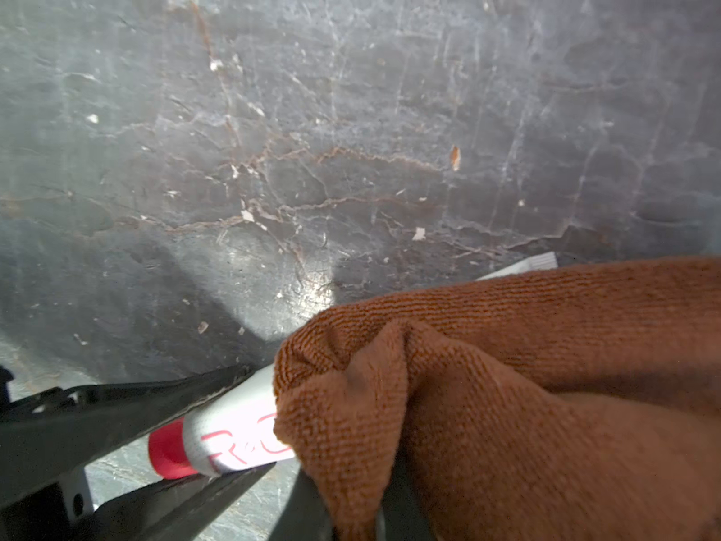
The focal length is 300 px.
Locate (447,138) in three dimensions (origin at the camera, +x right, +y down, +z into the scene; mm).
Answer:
(27, -38, 95)

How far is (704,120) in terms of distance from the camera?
0.274 feet

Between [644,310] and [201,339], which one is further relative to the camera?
[201,339]

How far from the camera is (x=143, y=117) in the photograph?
0.362 feet

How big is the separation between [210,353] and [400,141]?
0.116 m

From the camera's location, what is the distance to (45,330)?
0.500ft

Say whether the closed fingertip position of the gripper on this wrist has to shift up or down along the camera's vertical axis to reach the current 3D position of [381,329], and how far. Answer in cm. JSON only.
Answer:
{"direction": "up", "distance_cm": 3.3}

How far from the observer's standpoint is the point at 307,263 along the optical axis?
0.115 m

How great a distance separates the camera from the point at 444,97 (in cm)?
9.2

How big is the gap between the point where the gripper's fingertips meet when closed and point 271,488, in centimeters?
8.9

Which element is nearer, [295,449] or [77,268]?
[295,449]

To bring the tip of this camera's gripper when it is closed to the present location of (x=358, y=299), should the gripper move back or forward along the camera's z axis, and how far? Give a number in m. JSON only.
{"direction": "forward", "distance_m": 0.019}

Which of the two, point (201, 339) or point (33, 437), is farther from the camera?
point (201, 339)

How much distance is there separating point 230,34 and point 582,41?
10.5 cm

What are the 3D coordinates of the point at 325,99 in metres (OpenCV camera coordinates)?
(-0.012, -0.052, 0.098)

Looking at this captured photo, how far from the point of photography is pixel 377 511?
2.49 inches

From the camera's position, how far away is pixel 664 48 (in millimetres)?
81

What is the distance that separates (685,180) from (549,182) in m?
0.034

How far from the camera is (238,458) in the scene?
11.3 cm

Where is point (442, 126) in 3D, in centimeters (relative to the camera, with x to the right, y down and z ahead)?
(2.5, -4.2, 9.4)

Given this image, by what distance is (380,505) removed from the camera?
0.064 meters

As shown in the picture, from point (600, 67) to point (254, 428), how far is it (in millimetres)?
150

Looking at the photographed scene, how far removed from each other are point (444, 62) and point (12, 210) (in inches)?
7.69

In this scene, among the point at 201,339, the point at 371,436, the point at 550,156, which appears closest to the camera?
the point at 371,436

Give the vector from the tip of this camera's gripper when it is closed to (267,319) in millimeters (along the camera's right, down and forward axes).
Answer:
(-36, -30, 29)

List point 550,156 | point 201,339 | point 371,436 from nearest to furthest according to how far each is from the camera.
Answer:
1. point 371,436
2. point 550,156
3. point 201,339

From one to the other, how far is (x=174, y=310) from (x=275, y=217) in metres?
0.066
